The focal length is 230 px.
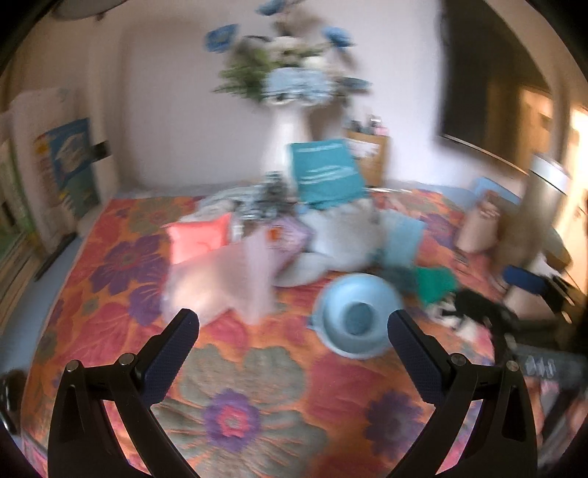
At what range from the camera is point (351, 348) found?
0.497 ft

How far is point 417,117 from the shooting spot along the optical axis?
1.445 ft

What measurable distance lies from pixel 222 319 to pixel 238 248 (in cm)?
6.4

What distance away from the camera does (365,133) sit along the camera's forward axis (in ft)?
1.263

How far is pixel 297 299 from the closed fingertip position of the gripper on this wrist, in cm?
8.0

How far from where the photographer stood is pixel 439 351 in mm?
65

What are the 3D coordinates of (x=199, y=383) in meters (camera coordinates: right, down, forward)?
(-0.067, 0.101, 0.133)

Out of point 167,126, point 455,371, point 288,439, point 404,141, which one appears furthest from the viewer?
point 404,141

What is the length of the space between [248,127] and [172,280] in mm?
347

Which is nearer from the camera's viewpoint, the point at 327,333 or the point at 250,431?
the point at 250,431

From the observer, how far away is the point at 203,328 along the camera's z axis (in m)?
0.174

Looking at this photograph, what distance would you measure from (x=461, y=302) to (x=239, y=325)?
0.174 meters

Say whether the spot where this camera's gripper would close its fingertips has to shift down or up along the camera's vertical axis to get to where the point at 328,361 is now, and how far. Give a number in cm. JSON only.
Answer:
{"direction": "down", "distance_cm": 5.5}

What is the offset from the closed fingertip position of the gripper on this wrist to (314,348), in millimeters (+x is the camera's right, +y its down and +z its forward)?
(19, 47, 37)

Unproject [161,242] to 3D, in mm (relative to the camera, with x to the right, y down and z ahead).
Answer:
(-173, -4, 266)

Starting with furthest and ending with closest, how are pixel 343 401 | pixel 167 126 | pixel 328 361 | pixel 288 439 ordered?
1. pixel 167 126
2. pixel 328 361
3. pixel 343 401
4. pixel 288 439

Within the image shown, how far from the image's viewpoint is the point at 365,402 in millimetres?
128

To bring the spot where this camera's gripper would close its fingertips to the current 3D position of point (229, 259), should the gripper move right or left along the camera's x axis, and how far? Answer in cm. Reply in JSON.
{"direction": "left", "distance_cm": 5.2}

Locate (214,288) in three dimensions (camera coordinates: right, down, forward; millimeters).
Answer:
(-57, 32, 158)

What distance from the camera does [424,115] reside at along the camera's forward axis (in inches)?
17.25

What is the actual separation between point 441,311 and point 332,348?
112 mm

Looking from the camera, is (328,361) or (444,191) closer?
(328,361)

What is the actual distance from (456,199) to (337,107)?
399mm

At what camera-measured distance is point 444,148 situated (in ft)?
1.653

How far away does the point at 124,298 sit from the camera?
0.185 meters

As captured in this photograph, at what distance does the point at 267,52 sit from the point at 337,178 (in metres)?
0.233

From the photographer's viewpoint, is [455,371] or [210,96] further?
[210,96]
